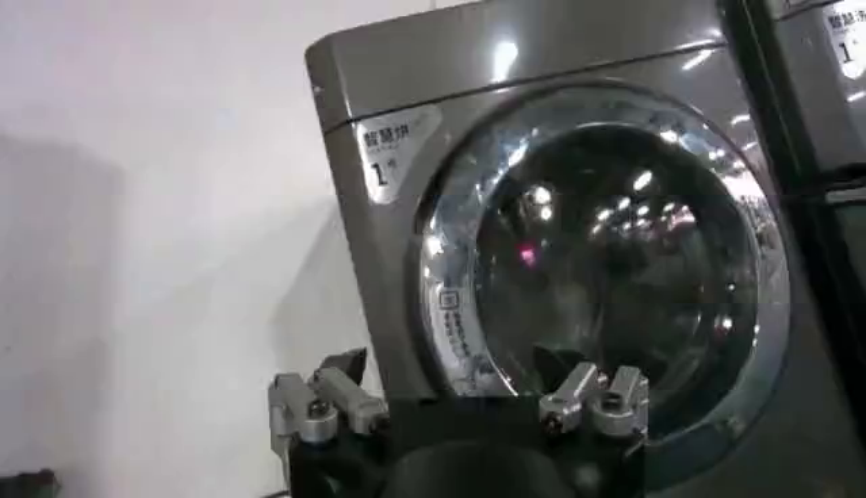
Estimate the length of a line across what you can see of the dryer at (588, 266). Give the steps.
Physical size ≈ 66.5 cm
Edges: (366, 319), (784, 220)
Apparent size = √((784 − 366)² + (319 − 220)²) = 430 px
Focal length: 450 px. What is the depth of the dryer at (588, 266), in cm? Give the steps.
Depth = focal length × physical size ÷ apparent size = 450 × 66.5 ÷ 430 = 69.6 cm
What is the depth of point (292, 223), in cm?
135.4
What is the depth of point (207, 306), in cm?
128.9
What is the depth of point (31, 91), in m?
1.288
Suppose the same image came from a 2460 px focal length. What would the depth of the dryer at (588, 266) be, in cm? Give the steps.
Depth = focal length × physical size ÷ apparent size = 2460 × 66.5 ÷ 430 = 380.4 cm
